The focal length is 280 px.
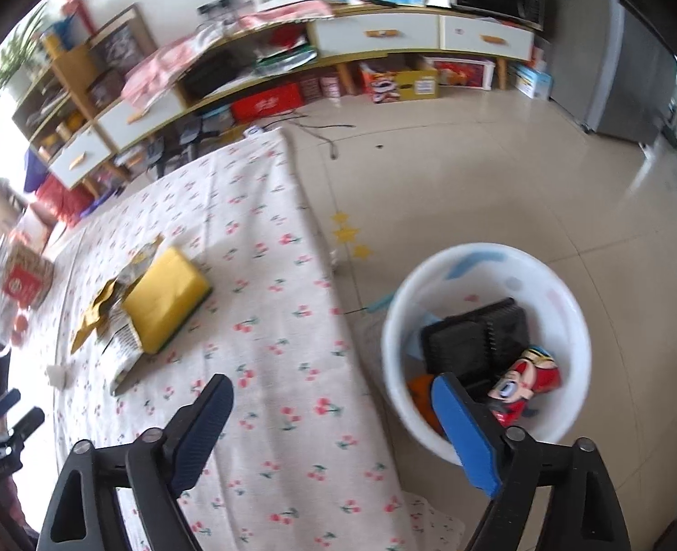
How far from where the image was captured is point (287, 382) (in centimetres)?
19.4

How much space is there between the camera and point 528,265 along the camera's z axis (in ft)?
0.712

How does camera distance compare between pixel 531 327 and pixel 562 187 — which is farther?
pixel 562 187

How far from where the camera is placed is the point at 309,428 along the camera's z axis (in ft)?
0.573

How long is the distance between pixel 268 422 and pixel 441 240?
0.548 metres

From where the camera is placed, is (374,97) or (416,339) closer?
(416,339)

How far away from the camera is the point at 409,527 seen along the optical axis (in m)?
0.133

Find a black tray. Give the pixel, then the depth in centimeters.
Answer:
[473, 341], 22.9 centimeters

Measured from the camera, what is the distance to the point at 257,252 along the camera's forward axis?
0.843 feet

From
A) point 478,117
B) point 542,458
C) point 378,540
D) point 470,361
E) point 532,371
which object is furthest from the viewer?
point 478,117

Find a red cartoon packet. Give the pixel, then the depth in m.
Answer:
[524,384], 0.178 m

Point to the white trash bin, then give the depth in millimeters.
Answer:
(483, 263), 240 millimeters

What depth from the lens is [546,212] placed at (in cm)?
61.0

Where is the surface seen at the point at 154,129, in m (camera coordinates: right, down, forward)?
(-0.750, -0.629, 0.868)

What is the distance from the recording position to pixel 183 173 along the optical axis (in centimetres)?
35.0

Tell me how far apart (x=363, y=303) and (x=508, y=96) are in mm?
1256

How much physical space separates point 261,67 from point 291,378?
1.043 meters

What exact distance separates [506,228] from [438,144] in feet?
1.184

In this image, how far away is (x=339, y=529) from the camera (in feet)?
0.435

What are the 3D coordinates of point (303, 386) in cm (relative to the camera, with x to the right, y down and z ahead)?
(-2.5, 8.0, 19.1)
